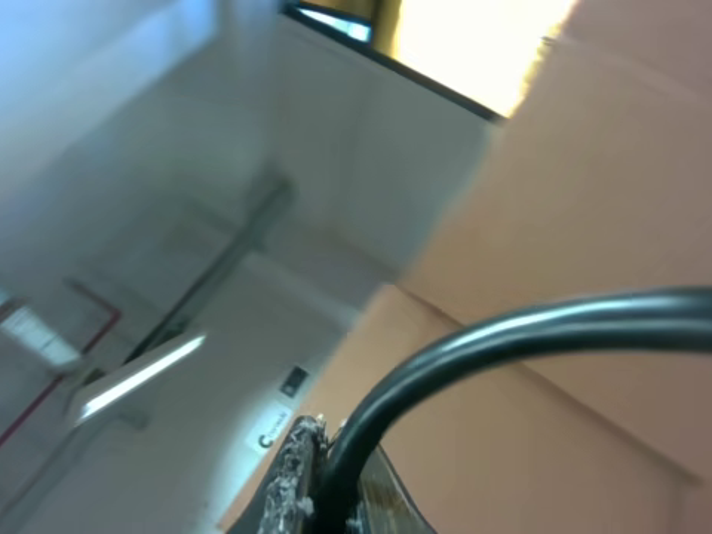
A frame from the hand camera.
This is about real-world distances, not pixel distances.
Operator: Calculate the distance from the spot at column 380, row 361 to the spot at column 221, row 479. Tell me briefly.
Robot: About 2.86 m, straight-line.
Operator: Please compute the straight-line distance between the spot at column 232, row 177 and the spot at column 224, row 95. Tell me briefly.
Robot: Around 0.77 m.
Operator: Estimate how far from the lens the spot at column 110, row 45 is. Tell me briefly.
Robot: That's 2.66 m.
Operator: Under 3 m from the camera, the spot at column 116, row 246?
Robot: No.
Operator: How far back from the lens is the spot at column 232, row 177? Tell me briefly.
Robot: 4.25 m, roughly.
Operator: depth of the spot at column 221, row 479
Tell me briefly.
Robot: Around 3.47 m.
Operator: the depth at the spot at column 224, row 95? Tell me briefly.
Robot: Close to 3.71 m.
